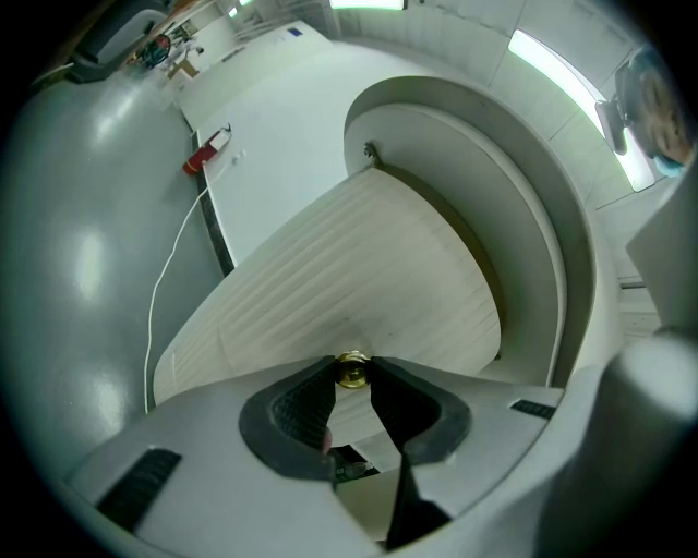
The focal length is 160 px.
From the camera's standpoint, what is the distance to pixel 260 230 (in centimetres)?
75.9

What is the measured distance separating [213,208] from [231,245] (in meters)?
0.340

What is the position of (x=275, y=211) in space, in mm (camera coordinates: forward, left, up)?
(754, 383, 334)

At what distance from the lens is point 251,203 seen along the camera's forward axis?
30.68 inches

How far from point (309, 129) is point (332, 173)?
415 millimetres

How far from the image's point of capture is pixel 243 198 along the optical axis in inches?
31.08

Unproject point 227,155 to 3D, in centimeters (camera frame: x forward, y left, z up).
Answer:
(85.0, 89.0, 88.4)

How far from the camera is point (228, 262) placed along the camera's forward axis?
30.08 inches

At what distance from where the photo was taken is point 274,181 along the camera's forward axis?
770 mm

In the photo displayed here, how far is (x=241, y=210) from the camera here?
2.575 ft

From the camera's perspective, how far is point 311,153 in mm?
754

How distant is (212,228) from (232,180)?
33.1 cm

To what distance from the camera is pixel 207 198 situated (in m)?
0.826

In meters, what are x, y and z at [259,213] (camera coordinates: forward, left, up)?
(0.767, 0.485, 0.343)

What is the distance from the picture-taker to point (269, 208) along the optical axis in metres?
0.760
